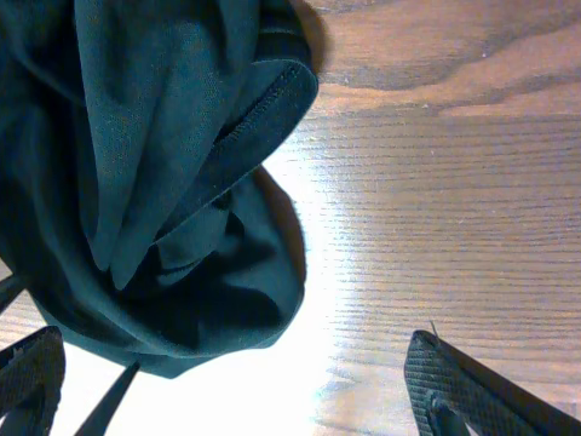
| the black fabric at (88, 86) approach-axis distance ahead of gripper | 8.2cm |
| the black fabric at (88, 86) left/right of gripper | left |
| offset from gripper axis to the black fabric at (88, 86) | left by 5.5cm / up by 5.4cm |
